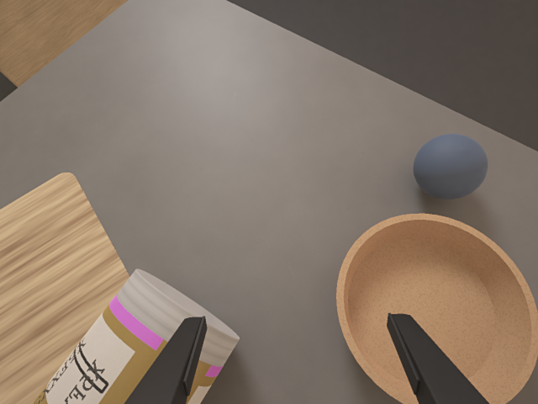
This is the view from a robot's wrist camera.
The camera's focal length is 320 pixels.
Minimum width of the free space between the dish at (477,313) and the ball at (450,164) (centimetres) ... 1.8cm
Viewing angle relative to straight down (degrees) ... 23 degrees
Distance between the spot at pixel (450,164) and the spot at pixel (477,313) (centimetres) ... 8.9cm
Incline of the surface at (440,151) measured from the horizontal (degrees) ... 36 degrees
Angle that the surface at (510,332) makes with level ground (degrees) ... 73 degrees
